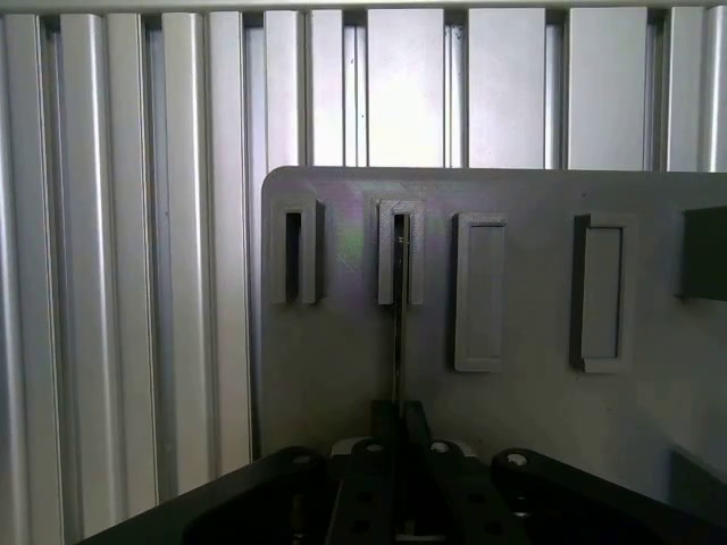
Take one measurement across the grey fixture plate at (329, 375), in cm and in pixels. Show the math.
Physical size: about 11.0 cm
Edge pixels: (490, 455), (496, 171)
Size in pixels = sqrt((496 - 490)^2 + (455 - 171)^2) = 284 px
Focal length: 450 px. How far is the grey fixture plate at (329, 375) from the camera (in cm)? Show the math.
Distance = focal length * physical size / size in pixels = 450 * 11.0 / 284 = 17.4 cm
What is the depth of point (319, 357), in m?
0.173
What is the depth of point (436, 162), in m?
0.176
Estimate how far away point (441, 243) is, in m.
0.169
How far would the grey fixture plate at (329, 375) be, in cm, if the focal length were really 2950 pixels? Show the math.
Distance = focal length * physical size / size in pixels = 2950 * 11.0 / 284 = 114.3 cm
